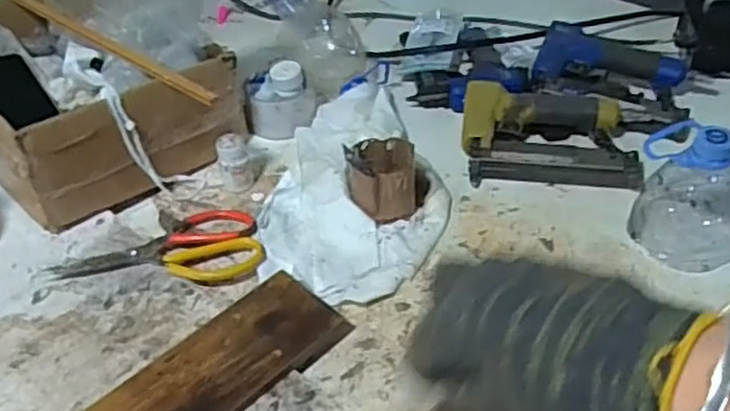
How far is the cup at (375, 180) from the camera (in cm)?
69.6
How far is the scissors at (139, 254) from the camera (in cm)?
67.1
